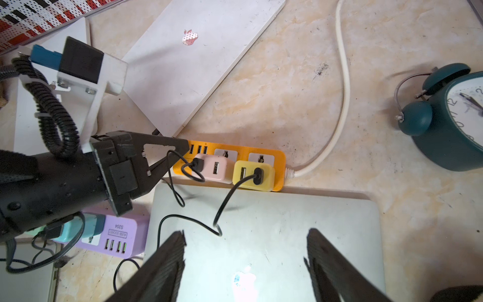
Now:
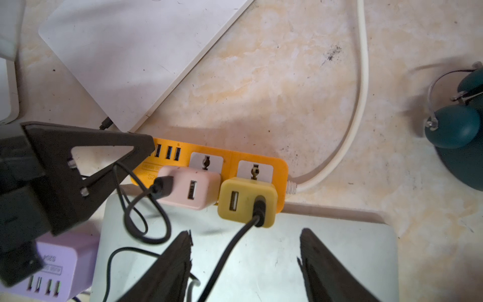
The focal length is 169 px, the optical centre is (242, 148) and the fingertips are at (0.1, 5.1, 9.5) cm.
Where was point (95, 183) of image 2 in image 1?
[154, 169]
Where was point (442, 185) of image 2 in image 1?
[421, 169]
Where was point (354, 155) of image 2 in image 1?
[342, 147]
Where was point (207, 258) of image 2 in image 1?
[227, 227]
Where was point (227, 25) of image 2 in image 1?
[239, 57]
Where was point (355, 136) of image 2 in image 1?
[341, 131]
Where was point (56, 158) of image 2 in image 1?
[137, 149]
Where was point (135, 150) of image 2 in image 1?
[176, 149]
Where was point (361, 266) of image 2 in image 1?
[349, 234]
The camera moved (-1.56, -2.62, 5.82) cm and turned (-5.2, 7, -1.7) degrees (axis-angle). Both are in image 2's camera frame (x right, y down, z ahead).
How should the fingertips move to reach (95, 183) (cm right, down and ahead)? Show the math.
In image 1: (154, 169)
Lens distortion: small
Corrected for the turn = (154, 169) rotated by (5.2, -7, 1.7) degrees = (126, 151)
Shift in y = 151 - 183 = -32 px
Pixels from centre = 151 - 148 = 3 px
Depth = (focal length * move down - pixels from centre * move ahead) / shift = (169 * (-2.62) - 3 * 5.82) / (-32) = (-442.78 - 17.46) / (-32) = -460.24 / (-32) = 14.4 cm
Right of the camera: about -12.6 cm
Down from the camera: about 2.8 cm
Offset = (right, down, depth) - fingertips = (-12.6, 2.8, 14.4) - (0.1, 5.1, 9.5) = (-12.7, -2.3, 4.9) cm
Between the fingers? no
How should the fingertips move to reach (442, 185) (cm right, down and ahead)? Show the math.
In image 1: (421, 169)
Lens distortion: small
Corrected for the turn = (421, 169) rotated by (5.2, -7, 1.7) degrees = (381, 157)
Shift in x = 381 - 442 = -61 px
Pixels from centre = 381 - 242 = 139 px
Depth = (focal length * move right - pixels from centre * move ahead) / shift = (169 * (-1.56) - 139 * 5.82) / (-61) = (-263.64 - 808.98) / (-61) = -1072.62 / (-61) = 17.6 cm
Right of the camera: about 20.9 cm
Down from the camera: about 3.6 cm
Offset = (right, down, depth) - fingertips = (20.9, 3.6, 17.6) - (0.1, 5.1, 9.5) = (20.8, -1.5, 8.1) cm
Between the fingers? no
